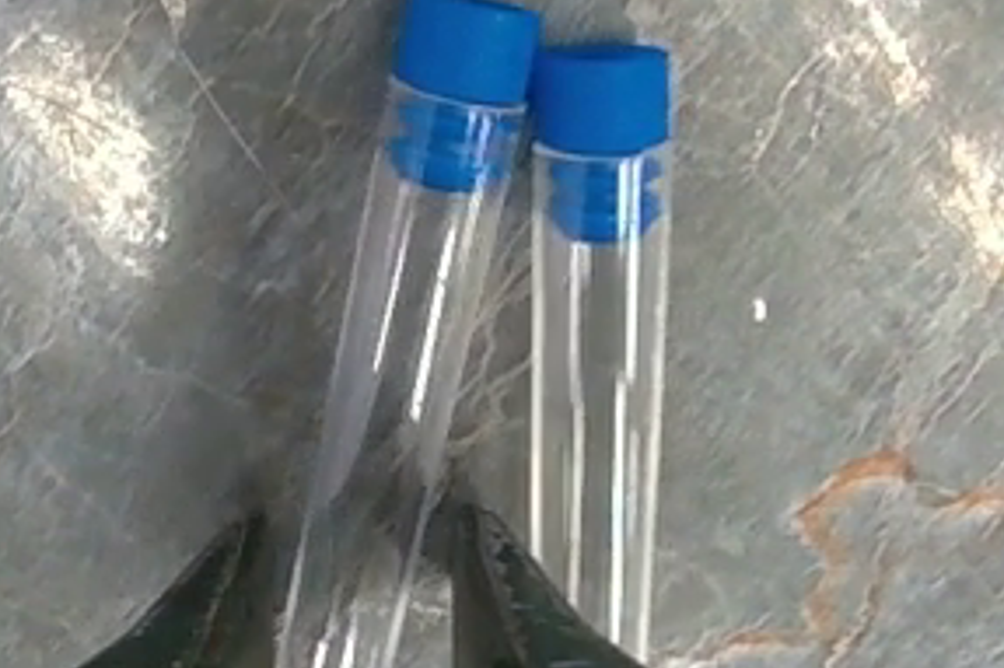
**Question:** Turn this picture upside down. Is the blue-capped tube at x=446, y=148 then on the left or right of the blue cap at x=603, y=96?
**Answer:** right

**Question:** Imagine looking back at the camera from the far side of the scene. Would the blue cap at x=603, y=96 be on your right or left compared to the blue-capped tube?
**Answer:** left

